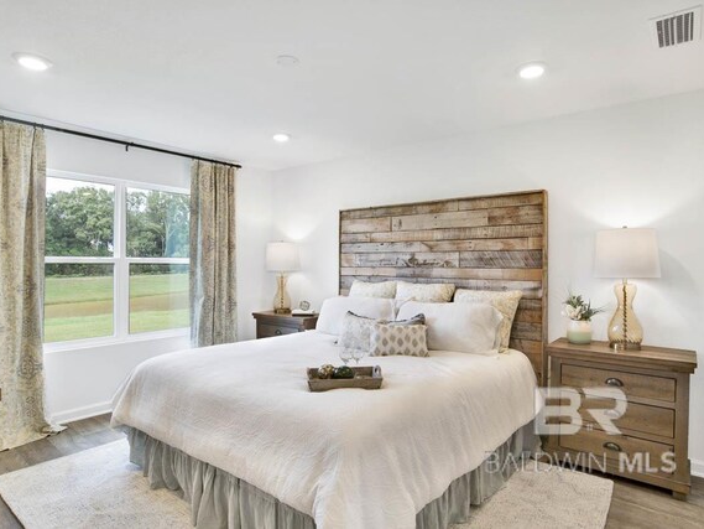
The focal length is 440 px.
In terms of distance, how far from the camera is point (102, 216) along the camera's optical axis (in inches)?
155

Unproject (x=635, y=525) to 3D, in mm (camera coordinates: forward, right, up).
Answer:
(2215, 1431, -1319)

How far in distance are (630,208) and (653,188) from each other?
0.59ft

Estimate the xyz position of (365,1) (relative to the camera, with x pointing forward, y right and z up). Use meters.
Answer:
(1.86, 0.06, 1.11)

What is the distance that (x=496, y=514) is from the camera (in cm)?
228

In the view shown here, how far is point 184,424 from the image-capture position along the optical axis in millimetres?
2232

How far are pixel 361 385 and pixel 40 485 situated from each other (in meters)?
2.07

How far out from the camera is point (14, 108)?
316 centimetres

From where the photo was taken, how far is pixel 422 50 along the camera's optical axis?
7.45 feet

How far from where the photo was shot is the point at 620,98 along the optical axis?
291 centimetres

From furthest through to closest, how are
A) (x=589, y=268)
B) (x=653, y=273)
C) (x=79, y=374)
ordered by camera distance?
(x=79, y=374) > (x=589, y=268) > (x=653, y=273)

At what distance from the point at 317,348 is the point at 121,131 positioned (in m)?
2.49

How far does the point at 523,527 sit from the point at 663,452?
103cm

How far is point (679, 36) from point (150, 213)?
4196 millimetres

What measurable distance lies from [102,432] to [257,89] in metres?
2.80

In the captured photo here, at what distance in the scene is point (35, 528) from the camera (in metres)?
2.16

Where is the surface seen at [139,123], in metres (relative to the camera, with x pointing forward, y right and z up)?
(3.47, -1.68, 1.12)

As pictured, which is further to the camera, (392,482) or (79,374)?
(79,374)

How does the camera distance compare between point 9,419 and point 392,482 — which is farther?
point 9,419

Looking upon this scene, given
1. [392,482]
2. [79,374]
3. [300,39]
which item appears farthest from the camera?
[79,374]

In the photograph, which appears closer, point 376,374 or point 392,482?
point 392,482

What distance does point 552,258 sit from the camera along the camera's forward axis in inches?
129

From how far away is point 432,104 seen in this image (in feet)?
10.00
